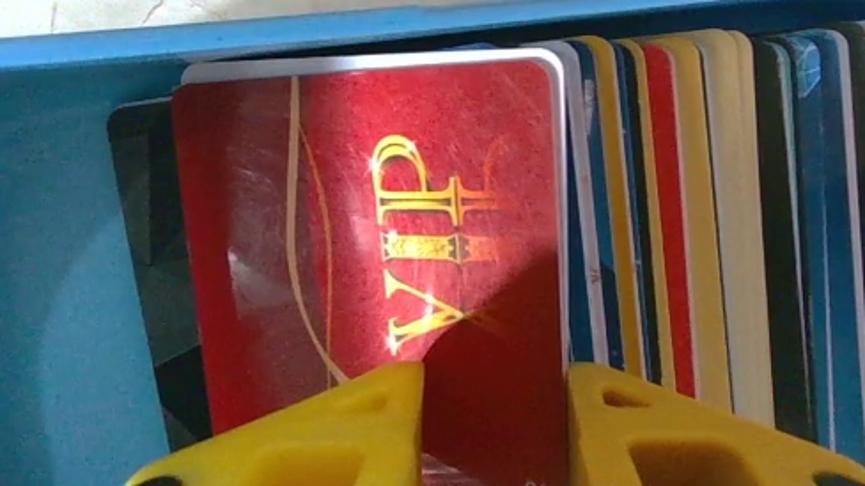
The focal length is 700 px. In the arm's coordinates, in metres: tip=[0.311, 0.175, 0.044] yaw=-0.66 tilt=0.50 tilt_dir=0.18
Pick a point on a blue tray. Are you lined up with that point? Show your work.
Blue tray: at (41, 407)
Going straight down, the gripper lands at: (495, 407)
Error right in the image ≈ -0.062 m
Error up in the image ≈ -0.005 m
Image right, in the arm's axes = (cos(yaw), sin(yaw)) = (cos(-0.66), sin(-0.66)) = (0.790, -0.613)
Image up, in the arm's axes = (-sin(yaw), cos(yaw)) = (0.613, 0.790)
Move = error right × image right + error up × image up = -0.062 × (0.790, -0.613) + (-0.005) × (0.613, 0.790) = (-0.052, 0.034) m
Target = tip + move = (0.311, 0.175) + (-0.052, 0.034) = (0.259, 0.209) m
Distance to move = √((-0.052)² + 0.034²) = 0.062 m
Lined up (within 0.02 m)? 0.062 ≥ 0.02, so no
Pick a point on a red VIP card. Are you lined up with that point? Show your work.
Red VIP card: at (373, 203)
Going straight down, the gripper lands at: (495, 407)
Error right in the image ≈ -0.014 m
Error up in the image ≈ 0.028 m
Image right, in the arm's axes = (cos(yaw), sin(yaw)) = (cos(-0.66), sin(-0.66)) = (0.790, -0.613)
Image up, in the arm's axes = (-sin(yaw), cos(yaw)) = (0.613, 0.790)
Move = error right × image right + error up × image up = -0.014 × (0.790, -0.613) + 0.028 × (0.613, 0.790) = (0.006, 0.031) m
Target = tip + move = (0.311, 0.175) + (0.006, 0.031) = (0.317, 0.206) m
Distance to move = √(0.006² + 0.031²) = 0.032 m
Lined up (within 0.02 m)? 0.032 ≥ 0.02, so no
